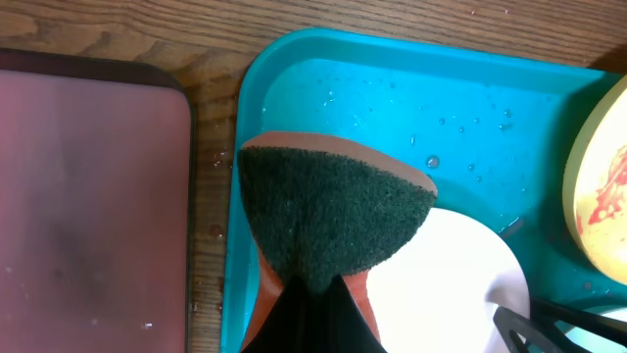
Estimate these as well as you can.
1. Depth of the spot at pixel 331,60 minus depth of the sponge at 333,212 (inches)?
around 4 inches
2. Depth of the spot at pixel 550,155 from the viewer (inches)?
around 9 inches
3. For this image, determine the depth of the spot at pixel 207,301. [inches]
around 9 inches
4. Estimate the distance from the camera to the spot at pixel 590,25. [inches]
around 9 inches
5. What's the distance from my viewpoint to the spot at pixel 510,178 (inches)?
around 9 inches
6. Compute the depth of the spot at pixel 83,224 in camera coordinates. [inches]
around 8 inches
7. I want to know how far the spot at pixel 220,71 is from the camera. [inches]
around 8 inches
